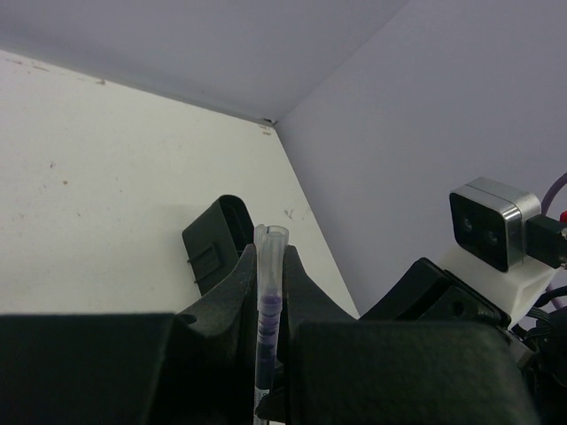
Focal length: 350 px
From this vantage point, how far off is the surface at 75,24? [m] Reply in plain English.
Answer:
The depth at the surface at 75,24 is 0.509 m.
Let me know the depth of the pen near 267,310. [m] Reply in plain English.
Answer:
The pen near 267,310 has a depth from the camera of 0.148 m.
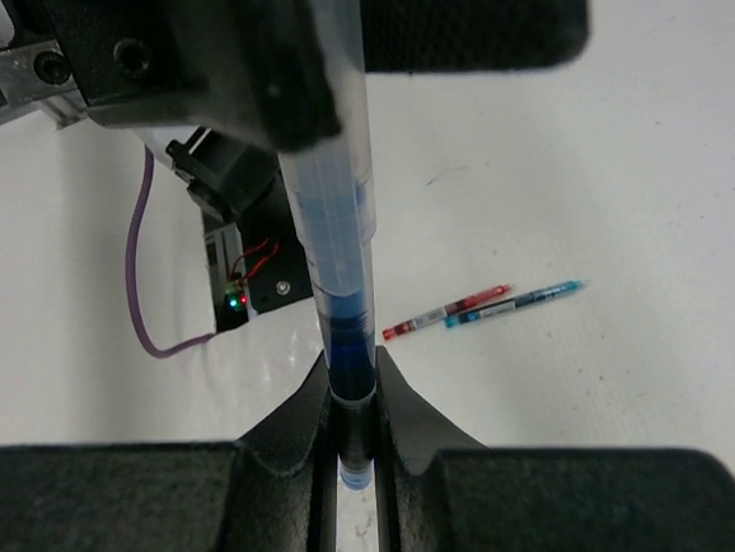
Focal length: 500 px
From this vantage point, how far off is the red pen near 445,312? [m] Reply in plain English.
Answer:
The depth at the red pen near 445,312 is 0.433 m.
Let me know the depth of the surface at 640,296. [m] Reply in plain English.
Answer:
The surface at 640,296 has a depth from the camera of 0.402 m.
